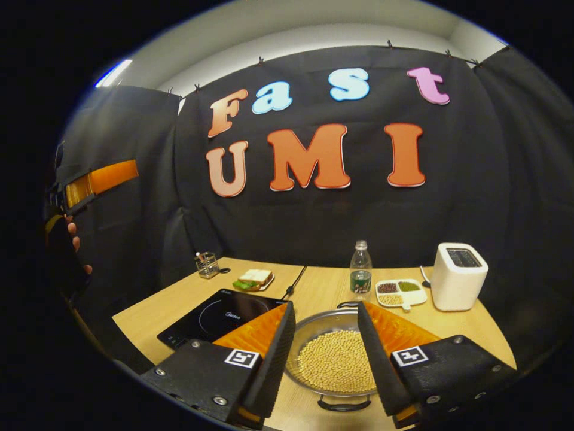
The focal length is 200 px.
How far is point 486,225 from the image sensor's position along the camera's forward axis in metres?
0.490

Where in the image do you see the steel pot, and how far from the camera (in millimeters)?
(332,359), 258 millimeters

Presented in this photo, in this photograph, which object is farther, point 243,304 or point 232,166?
point 232,166

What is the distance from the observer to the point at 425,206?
0.618 meters

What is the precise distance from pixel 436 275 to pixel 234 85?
1.321 m

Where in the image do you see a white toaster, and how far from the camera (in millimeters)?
[457,275], 293 millimeters

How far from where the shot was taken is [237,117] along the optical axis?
32.53 inches

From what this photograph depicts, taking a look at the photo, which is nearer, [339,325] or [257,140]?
[339,325]

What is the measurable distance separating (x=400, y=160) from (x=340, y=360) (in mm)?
762

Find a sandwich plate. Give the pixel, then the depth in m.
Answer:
(254, 279), 0.629 m

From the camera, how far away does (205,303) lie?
0.457 meters

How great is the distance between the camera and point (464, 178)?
1.693ft

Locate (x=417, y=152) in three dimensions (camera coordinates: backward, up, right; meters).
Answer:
(-0.589, 0.291, 0.500)

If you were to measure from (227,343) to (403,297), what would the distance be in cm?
53.9

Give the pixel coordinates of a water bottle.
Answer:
[360,269]

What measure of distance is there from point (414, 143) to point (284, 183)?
57.6 cm

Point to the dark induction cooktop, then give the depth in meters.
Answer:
(221,317), 0.393 meters

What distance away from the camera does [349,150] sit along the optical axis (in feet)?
2.286

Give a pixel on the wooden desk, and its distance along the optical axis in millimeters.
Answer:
[323, 287], 619 millimeters

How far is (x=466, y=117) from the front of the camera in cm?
43.5

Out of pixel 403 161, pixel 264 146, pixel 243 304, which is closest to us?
pixel 243 304

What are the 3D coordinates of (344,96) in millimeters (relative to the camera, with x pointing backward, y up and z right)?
(-649, 585, 213)

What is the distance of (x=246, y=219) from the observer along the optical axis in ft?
3.005
